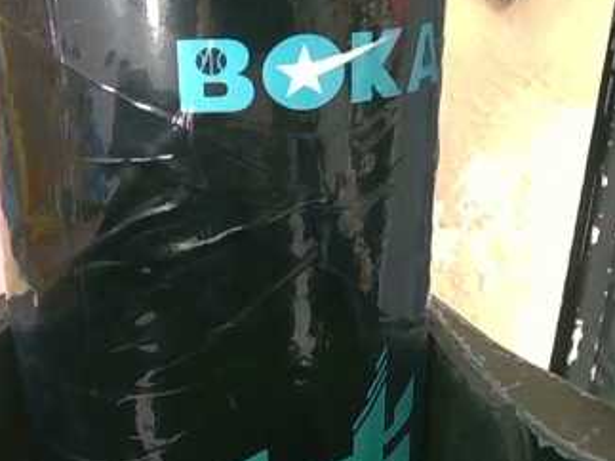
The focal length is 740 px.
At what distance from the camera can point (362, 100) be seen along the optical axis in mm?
83

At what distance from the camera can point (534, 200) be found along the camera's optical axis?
0.317m

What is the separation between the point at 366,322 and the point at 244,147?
2.8 cm

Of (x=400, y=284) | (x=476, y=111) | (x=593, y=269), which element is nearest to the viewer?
(x=400, y=284)

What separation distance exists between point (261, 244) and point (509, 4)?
0.292m

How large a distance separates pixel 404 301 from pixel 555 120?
251 mm

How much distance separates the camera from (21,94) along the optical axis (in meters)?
0.084

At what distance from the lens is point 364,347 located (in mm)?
94

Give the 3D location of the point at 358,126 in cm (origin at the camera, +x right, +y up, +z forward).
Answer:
(0.6, 1.2, 8.4)

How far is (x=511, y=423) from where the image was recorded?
83 millimetres

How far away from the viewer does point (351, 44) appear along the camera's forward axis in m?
0.080

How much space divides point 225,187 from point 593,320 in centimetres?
25.5

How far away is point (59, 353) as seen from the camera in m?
0.094

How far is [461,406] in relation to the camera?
0.098m

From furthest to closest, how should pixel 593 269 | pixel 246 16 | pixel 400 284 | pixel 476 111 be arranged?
pixel 476 111 > pixel 593 269 > pixel 400 284 > pixel 246 16

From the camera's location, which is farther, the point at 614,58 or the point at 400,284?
the point at 614,58

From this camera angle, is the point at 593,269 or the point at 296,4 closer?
the point at 296,4

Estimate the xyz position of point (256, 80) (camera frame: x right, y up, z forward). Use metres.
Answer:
(-0.006, 0.016, 0.078)

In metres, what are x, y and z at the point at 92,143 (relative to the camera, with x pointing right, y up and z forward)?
(-0.024, 0.010, 0.081)

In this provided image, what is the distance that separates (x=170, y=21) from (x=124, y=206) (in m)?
0.021

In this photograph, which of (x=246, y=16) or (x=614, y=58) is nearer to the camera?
(x=246, y=16)

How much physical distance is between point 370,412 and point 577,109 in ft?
0.861

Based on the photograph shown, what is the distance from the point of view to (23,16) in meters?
0.080
